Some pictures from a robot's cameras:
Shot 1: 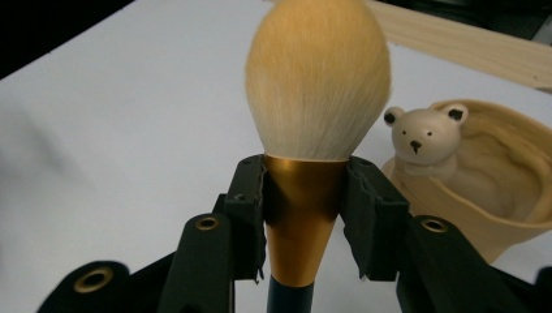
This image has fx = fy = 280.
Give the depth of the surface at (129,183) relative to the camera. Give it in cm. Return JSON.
{"value_cm": 25.8}
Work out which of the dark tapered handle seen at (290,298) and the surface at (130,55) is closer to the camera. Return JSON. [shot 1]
{"value": "dark tapered handle seen at (290,298)"}
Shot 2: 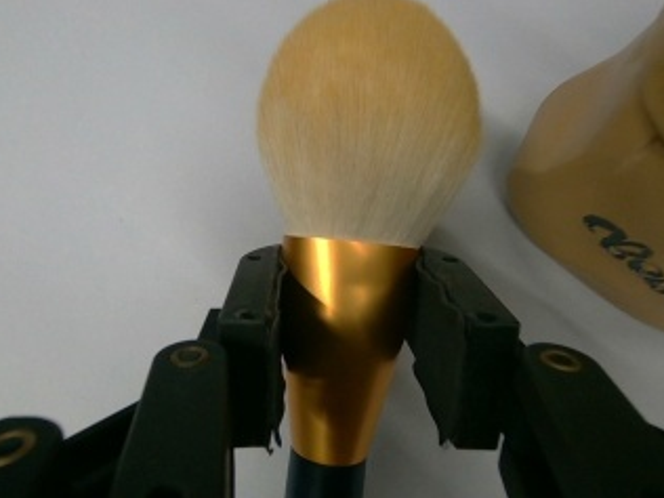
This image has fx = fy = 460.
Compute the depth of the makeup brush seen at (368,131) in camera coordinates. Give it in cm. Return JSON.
{"value_cm": 7.3}
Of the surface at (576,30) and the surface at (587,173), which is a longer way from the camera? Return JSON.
{"value": "surface at (576,30)"}
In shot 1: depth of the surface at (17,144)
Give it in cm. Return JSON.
{"value_cm": 31.2}
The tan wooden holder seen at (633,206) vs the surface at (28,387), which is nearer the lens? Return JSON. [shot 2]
{"value": "tan wooden holder seen at (633,206)"}
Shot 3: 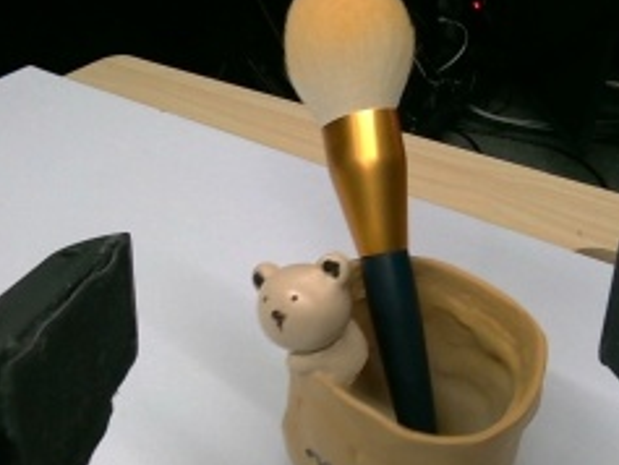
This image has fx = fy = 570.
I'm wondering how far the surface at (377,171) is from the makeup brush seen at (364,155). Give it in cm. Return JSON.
{"value_cm": 0.6}
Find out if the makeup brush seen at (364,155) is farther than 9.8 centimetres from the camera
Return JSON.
{"value": true}
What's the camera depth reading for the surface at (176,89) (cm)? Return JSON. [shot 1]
{"value_cm": 32.0}
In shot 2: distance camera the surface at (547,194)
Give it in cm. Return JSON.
{"value_cm": 11.9}
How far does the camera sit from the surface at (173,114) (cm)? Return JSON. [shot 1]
{"value_cm": 29.9}
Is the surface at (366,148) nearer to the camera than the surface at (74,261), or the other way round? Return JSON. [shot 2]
{"value": "surface at (366,148)"}
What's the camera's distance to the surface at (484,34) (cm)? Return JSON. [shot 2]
{"value_cm": 16.0}
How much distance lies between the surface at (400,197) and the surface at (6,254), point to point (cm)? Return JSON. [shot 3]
{"value_cm": 26.6}
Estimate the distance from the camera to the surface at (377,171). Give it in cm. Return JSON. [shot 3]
{"value_cm": 18.0}
